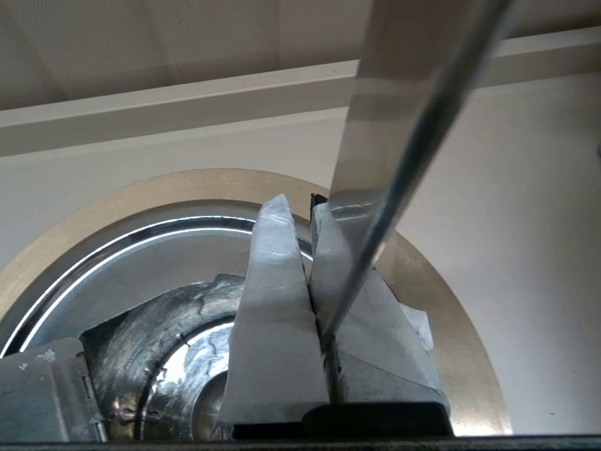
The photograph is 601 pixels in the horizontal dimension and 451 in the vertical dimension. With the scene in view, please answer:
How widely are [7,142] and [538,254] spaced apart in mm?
353

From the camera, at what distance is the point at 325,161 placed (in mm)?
278

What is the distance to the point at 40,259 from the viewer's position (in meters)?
0.233

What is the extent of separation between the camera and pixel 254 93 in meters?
0.273

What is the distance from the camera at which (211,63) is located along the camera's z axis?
0.893ft

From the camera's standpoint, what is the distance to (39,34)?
22.7 cm

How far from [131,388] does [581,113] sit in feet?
1.147

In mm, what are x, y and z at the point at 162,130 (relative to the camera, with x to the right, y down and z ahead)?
(-99, -68, 281)

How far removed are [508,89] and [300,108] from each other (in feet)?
0.523

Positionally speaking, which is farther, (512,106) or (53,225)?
(512,106)

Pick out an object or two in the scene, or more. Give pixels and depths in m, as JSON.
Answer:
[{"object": "lid", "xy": [150, 263], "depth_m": 0.235}]

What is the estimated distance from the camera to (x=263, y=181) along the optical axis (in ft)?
0.866

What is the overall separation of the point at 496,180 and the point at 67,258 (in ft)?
0.914

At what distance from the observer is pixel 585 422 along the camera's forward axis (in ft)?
0.681

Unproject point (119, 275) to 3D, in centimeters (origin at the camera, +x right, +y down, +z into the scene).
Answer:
(-10.7, 2.9, 23.1)

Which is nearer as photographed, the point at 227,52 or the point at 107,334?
the point at 107,334

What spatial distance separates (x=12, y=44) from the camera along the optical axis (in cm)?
22.8
